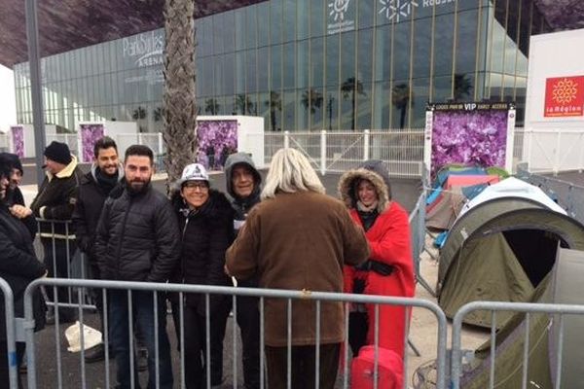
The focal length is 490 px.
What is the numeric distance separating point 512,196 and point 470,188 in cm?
320

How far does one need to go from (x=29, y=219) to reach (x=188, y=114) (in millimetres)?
1908

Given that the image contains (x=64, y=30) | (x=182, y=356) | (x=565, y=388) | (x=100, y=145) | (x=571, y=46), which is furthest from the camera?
(x=64, y=30)

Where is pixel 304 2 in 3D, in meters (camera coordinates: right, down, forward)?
(0.74, -11.65, 29.88)

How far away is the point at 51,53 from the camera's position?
48.4 metres

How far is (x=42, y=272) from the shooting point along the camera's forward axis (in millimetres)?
3348

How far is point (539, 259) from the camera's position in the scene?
574cm

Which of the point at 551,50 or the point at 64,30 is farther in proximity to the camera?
the point at 64,30

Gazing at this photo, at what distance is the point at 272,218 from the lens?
259 cm

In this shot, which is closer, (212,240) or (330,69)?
(212,240)

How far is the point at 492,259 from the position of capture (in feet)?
17.1

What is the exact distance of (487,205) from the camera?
616cm

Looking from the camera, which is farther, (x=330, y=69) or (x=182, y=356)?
(x=330, y=69)

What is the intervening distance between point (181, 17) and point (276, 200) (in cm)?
331

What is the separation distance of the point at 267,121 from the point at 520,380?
3034 centimetres

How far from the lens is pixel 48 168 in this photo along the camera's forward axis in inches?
181

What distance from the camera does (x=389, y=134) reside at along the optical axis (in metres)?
20.7

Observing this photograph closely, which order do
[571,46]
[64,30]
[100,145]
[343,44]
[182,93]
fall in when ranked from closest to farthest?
[100,145] → [182,93] → [571,46] → [343,44] → [64,30]

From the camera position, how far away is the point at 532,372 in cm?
291

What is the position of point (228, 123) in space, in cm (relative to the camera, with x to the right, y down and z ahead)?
(-302, -334, 2336)

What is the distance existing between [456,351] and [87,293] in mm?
4160

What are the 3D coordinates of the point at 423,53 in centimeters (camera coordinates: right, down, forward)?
(682, -732, 2548)

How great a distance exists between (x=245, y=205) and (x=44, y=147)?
3155mm
